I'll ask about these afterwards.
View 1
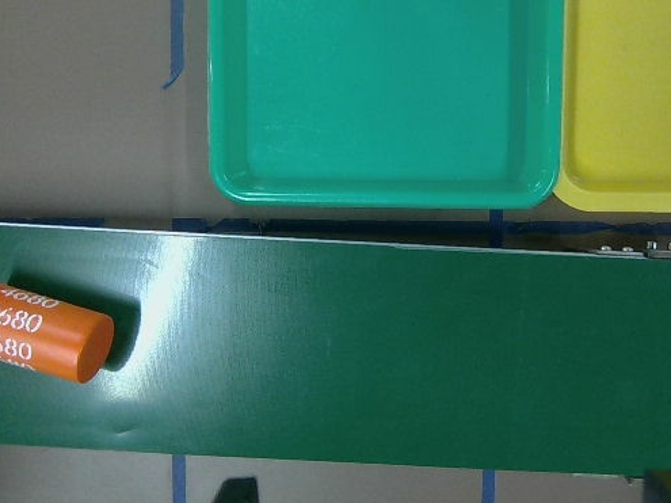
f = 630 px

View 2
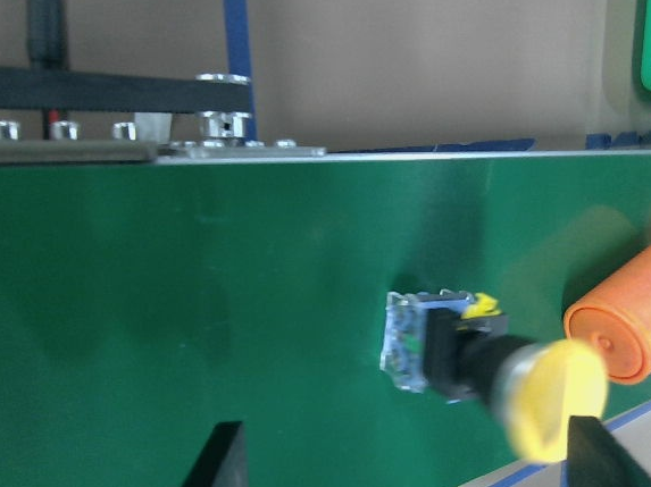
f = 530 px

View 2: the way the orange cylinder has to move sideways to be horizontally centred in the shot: left.
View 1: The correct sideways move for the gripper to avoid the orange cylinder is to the right.
